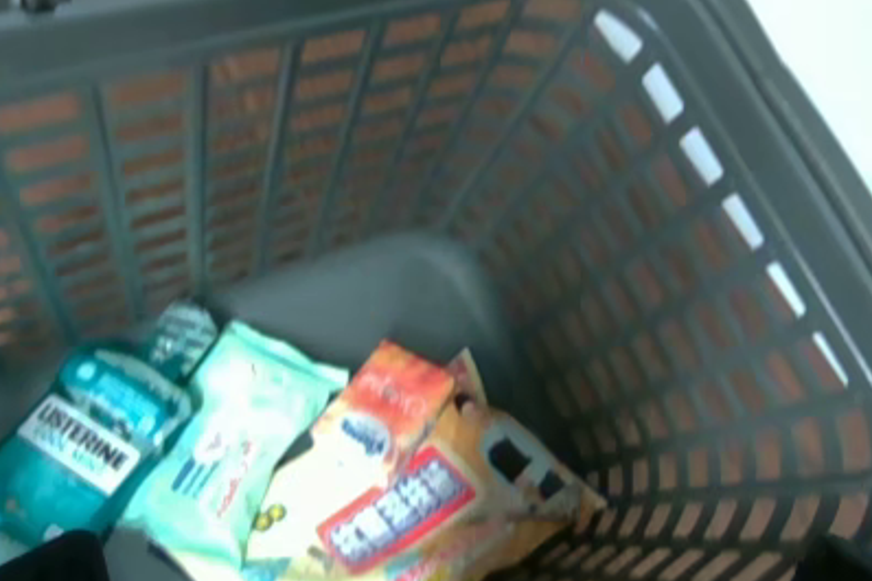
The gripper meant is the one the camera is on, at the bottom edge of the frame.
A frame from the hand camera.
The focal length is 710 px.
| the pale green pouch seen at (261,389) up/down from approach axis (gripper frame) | 13.7cm down. |
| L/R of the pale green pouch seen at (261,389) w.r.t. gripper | Left. |
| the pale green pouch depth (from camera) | 39.8cm. |
